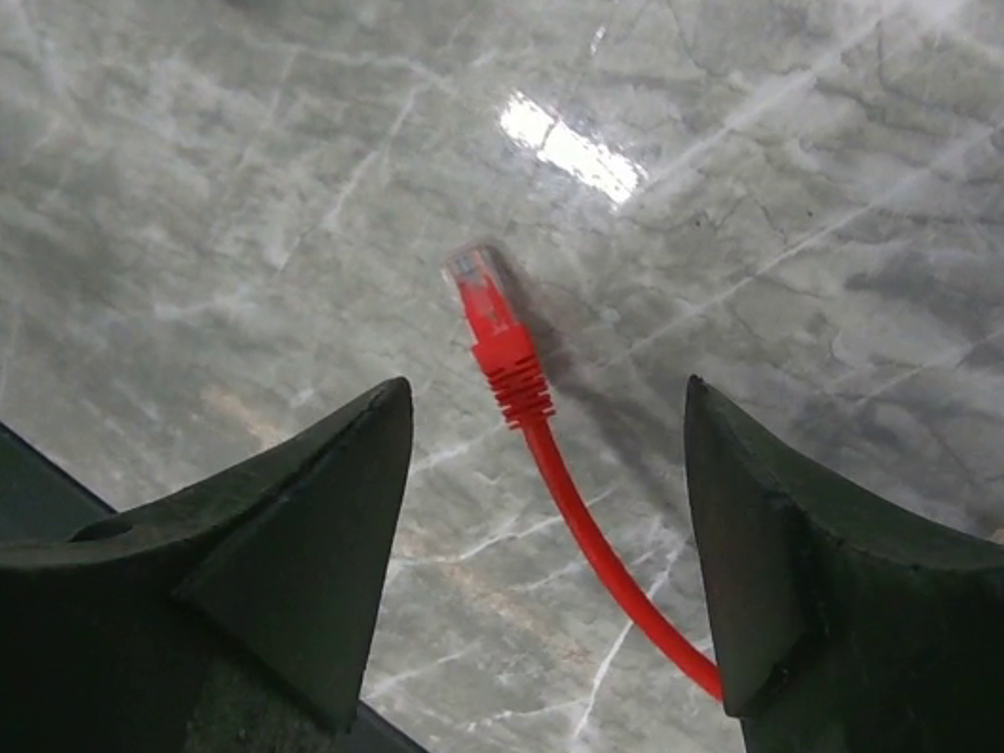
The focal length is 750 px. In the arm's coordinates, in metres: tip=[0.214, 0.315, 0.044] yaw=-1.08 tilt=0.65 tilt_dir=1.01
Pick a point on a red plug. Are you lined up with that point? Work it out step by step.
Red plug: pixel (507, 355)
Going straight down, the gripper lands at: (597, 347)
Error right in the image: about -0.015 m
Error up in the image: about 0.002 m
Image right, in the arm's axes = (cos(yaw), sin(yaw)) = (cos(-1.08), sin(-1.08)) = (0.471, -0.882)
Image up, in the arm's axes = (-sin(yaw), cos(yaw)) = (0.882, 0.471)
Move = error right * image right + error up * image up = -0.015 * (0.471, -0.882) + 0.002 * (0.882, 0.471) = (-0.005, 0.014) m
Goal = tip + move = (0.214, 0.315) + (-0.005, 0.014) = (0.209, 0.329) m
Length of the move = sqrt((-0.005)^2 + 0.014^2) = 0.015 m
Lined up (within 0.02 m)? 0.015 < 0.02, so yes
